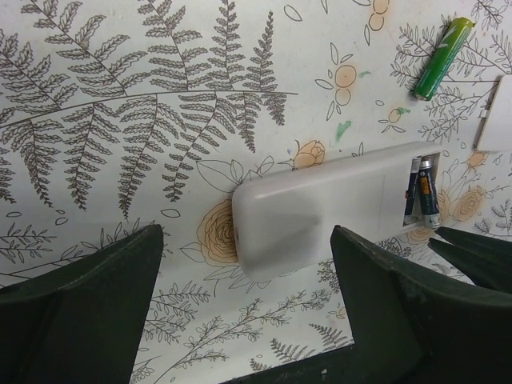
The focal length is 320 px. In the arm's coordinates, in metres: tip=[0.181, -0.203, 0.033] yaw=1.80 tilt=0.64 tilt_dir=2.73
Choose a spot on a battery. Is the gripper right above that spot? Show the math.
Battery: pixel (459, 30)
Spot straight below the gripper: (246, 232)
Offset right in the picture ≈ 0.120 m
Offset up in the picture ≈ 0.092 m
Picture right, in the arm's axes = (cos(yaw), sin(yaw)) = (cos(1.80), sin(1.80)) = (-0.227, 0.974)
Picture up, in the arm's axes = (-sin(yaw), cos(yaw)) = (-0.974, -0.227)
Move = offset right * picture right + offset up * picture up = 0.120 * (-0.227, 0.974) + 0.092 * (-0.974, -0.227) = (-0.117, 0.096) m
New position = tip + move = (0.181, -0.203) + (-0.117, 0.096) = (0.064, -0.107) m
Length of the move = sqrt((-0.117)^2 + 0.096^2) = 0.151 m
Lined up (within 0.02 m)? 0.151 >= 0.02, so no
